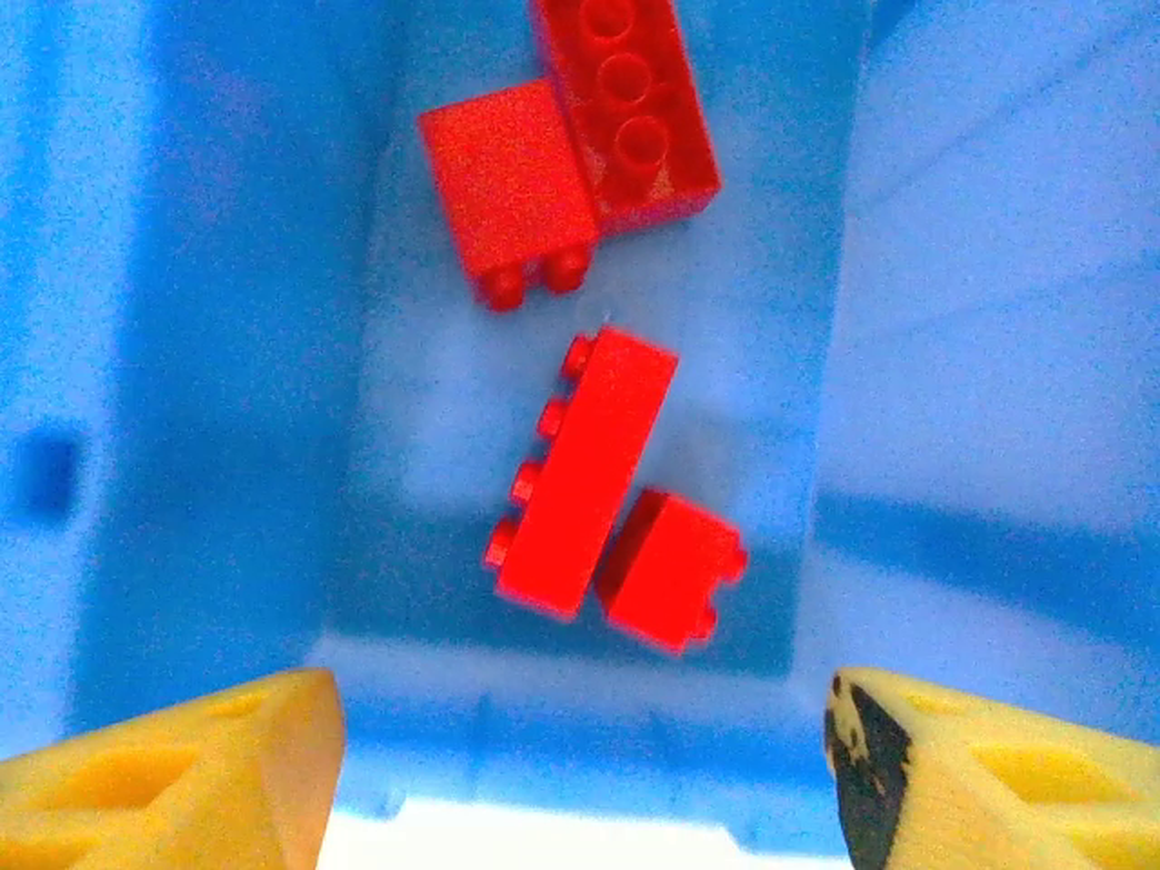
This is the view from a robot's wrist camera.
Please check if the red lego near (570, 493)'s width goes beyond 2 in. no
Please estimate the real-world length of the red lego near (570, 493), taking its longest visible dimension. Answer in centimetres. 6.4
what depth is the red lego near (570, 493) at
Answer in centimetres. 16.0
